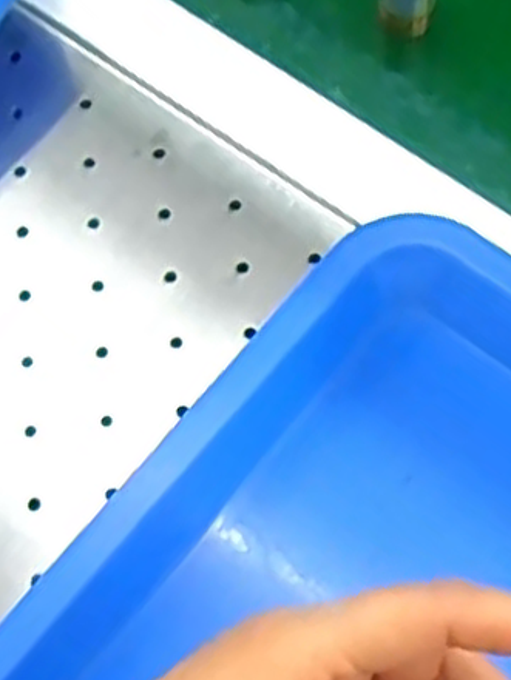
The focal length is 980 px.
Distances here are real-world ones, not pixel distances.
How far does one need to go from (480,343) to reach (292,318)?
0.07m

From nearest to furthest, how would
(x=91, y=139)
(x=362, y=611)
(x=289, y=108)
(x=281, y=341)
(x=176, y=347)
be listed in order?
(x=362, y=611) < (x=281, y=341) < (x=176, y=347) < (x=91, y=139) < (x=289, y=108)

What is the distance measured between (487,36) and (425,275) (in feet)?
0.52

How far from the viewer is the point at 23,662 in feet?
0.99

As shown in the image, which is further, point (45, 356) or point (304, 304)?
point (45, 356)

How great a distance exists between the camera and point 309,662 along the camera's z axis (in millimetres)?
216

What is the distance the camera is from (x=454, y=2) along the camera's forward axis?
465mm

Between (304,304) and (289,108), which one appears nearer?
(304,304)

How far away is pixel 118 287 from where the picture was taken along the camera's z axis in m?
0.39

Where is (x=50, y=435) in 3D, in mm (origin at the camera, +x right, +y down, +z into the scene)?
(-75, 36, 369)

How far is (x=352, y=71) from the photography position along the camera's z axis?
428 millimetres

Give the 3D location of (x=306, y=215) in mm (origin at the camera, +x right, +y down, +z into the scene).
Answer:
(20, -48, 396)

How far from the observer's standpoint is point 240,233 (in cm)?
39.4

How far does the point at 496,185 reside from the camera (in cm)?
40.1

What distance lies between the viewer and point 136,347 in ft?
1.25

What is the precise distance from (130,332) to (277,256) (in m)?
0.06

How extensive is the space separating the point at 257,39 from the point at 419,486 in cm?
20.4

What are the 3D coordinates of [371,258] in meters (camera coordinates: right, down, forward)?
(0.041, -0.028, 0.348)

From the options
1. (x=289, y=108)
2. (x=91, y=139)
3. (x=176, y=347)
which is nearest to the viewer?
(x=176, y=347)

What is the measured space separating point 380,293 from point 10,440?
0.477ft

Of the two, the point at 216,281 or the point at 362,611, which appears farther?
the point at 216,281

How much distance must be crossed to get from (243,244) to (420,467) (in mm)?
112

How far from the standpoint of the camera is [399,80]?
16.78 inches
